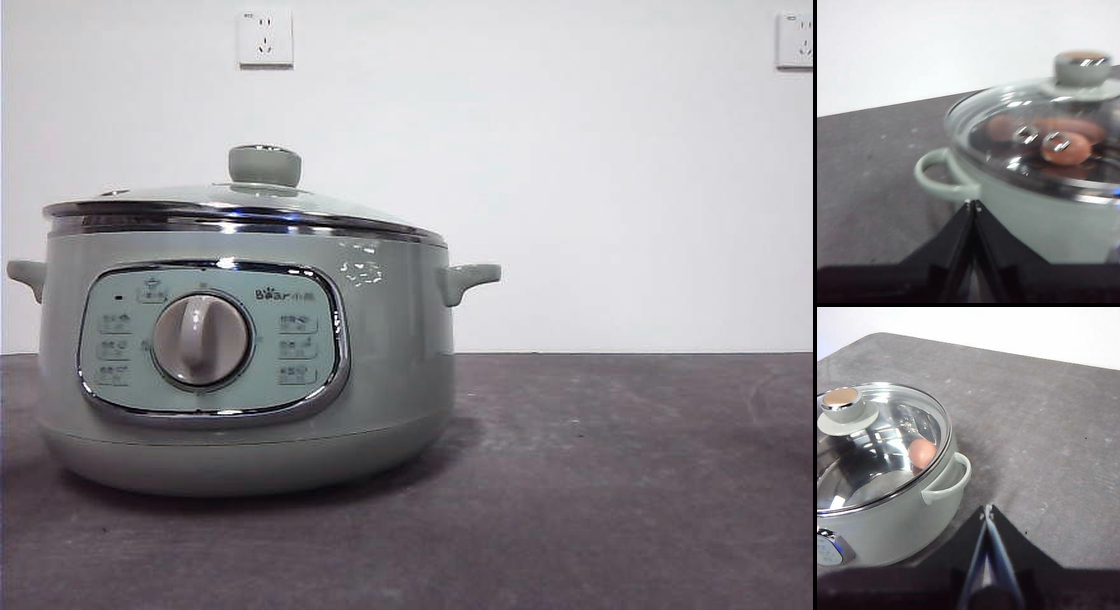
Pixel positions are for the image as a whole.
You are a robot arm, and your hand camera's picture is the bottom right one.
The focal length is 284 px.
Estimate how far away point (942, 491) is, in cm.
31.3
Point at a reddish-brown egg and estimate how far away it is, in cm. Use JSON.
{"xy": [923, 452], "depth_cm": 42.4}
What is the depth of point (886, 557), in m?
0.343
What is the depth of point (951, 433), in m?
0.366
